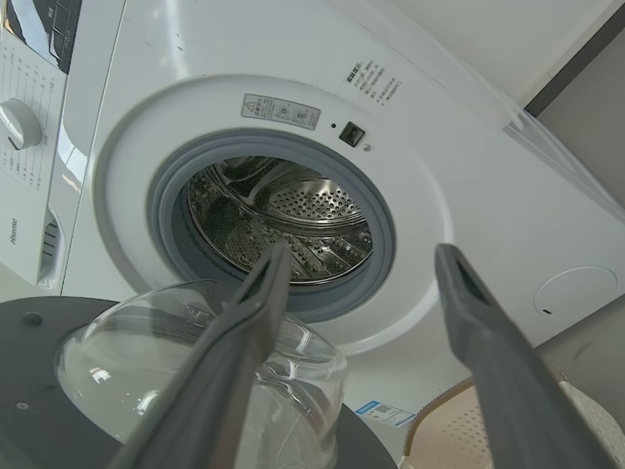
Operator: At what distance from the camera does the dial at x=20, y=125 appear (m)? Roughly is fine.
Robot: 0.41 m.
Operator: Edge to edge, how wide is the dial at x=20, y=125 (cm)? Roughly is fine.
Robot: 4 cm.
